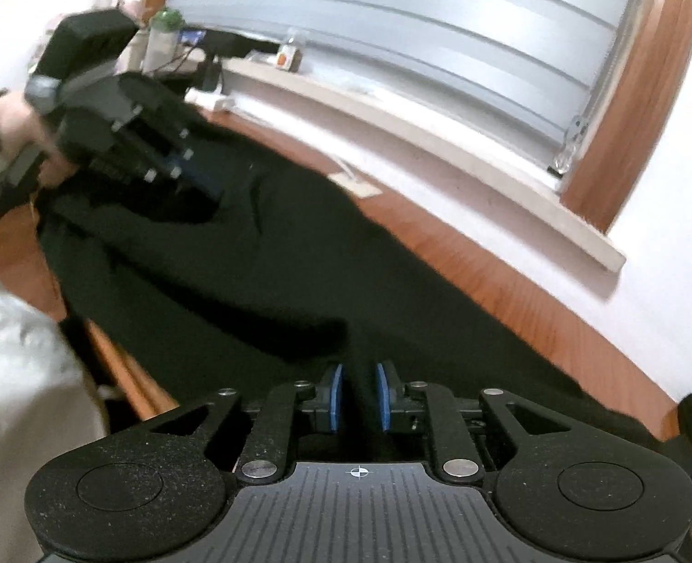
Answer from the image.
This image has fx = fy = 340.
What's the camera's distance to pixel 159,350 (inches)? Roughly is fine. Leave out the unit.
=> 6
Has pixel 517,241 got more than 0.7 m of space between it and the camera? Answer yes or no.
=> No
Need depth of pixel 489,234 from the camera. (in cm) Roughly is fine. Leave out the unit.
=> 45
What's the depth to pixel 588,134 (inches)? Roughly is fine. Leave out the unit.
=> 13
